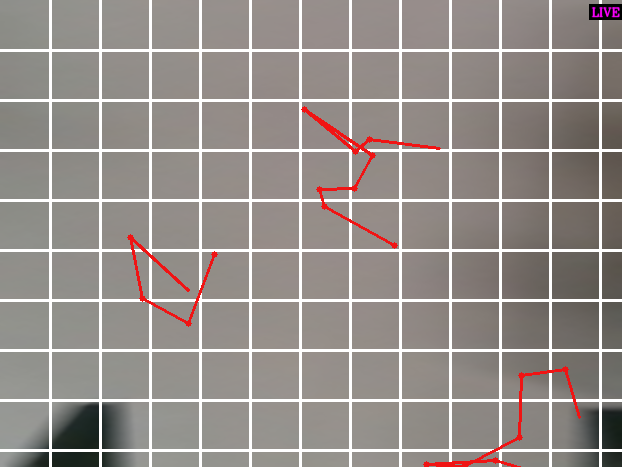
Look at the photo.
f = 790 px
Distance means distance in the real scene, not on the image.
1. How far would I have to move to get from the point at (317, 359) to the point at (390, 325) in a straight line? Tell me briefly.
approx 0.061 meters
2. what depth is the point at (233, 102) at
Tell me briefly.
Maybe 0.532 meters.
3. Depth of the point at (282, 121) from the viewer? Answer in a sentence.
It's roughly 0.532 meters from the lens.
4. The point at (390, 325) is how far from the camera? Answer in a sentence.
The camera is 0.577 meters from the point at (390, 325).
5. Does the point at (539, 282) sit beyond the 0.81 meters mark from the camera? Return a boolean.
false
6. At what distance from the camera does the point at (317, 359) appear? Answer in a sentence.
It's 0.596 meters away.
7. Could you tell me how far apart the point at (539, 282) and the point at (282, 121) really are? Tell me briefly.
approx 0.211 meters
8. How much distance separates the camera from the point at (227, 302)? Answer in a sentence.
Its depth is about 0.589 meters.
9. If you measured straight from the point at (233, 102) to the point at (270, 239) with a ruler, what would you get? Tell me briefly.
Estimated: 0.100 meters.
